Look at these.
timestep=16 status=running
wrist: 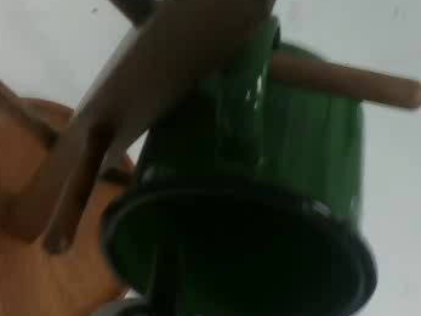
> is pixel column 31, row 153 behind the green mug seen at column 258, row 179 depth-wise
Yes.
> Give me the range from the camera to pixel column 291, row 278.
27.1 cm.
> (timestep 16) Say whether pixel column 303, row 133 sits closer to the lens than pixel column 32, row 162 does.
Yes.
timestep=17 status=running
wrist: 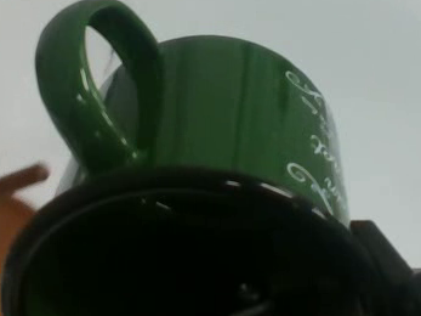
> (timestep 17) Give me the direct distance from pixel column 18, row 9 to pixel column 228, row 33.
Roughly 17.0 cm in a straight line.
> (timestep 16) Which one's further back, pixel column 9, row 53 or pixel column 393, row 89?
The farther one is pixel column 9, row 53.
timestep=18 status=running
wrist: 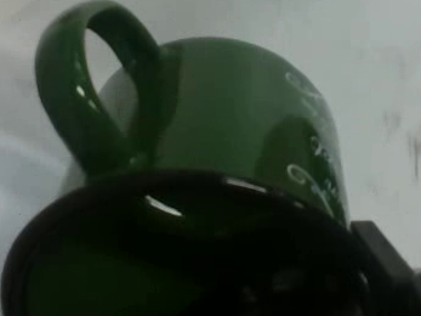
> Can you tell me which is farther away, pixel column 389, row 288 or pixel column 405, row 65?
Pixel column 405, row 65 is deeper.
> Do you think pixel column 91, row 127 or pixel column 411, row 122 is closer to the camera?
Pixel column 91, row 127.
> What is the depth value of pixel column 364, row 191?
Maybe 38.1 cm.
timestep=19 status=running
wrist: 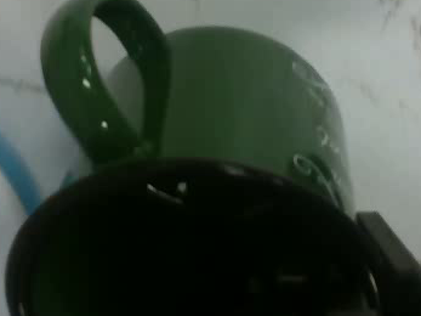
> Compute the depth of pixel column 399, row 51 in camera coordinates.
28.2 cm or so.
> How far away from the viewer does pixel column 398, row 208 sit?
It's about 30.2 cm away.
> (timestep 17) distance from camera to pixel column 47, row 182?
Roughly 52.4 cm from the viewpoint.
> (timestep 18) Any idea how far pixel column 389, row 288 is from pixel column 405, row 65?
Roughly 24.7 cm.
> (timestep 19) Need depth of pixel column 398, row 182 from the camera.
29.9 cm, roughly.
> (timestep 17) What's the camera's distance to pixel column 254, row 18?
61.8 cm, roughly.
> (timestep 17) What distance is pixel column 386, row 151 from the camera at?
Depth: 57.4 cm.
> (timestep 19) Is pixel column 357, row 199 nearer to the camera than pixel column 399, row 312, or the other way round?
Pixel column 399, row 312 sits closer.
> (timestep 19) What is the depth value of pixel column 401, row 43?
The camera is 28.1 cm from pixel column 401, row 43.
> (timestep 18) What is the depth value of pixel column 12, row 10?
That's 38.7 cm.
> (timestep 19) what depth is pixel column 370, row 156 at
About 29.6 cm from the camera.
